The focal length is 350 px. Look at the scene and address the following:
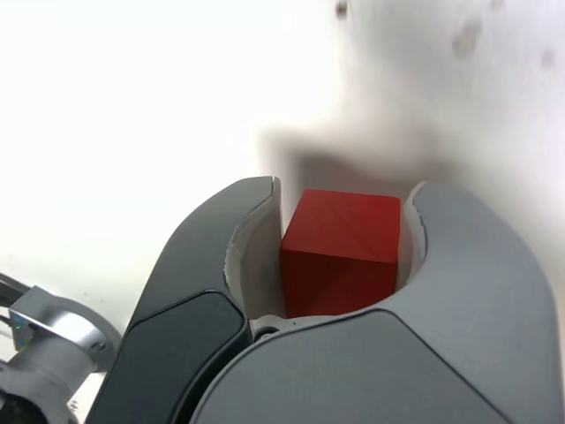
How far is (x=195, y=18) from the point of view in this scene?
15.5cm

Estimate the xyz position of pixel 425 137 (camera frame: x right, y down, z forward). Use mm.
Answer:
(67, -34, 158)

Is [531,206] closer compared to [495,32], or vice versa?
[495,32]

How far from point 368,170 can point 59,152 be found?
19.8 cm

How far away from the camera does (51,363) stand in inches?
11.92

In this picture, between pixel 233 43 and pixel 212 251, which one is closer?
pixel 212 251

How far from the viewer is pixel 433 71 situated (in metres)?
0.142

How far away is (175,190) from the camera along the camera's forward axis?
217 millimetres

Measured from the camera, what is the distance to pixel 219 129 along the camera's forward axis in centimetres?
18.4

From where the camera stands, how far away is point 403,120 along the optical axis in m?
0.156

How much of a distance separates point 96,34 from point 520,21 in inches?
7.40

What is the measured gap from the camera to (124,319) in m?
0.324

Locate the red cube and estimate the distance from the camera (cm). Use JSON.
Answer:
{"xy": [343, 252], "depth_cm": 11.1}

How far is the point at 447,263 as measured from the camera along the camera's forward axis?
0.069 meters

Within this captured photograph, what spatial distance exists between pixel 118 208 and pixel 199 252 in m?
0.182

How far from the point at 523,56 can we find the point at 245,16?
11.3 centimetres

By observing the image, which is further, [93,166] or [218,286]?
[93,166]

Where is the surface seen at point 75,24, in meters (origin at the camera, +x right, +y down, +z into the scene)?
(-0.103, -0.095, 0.172)
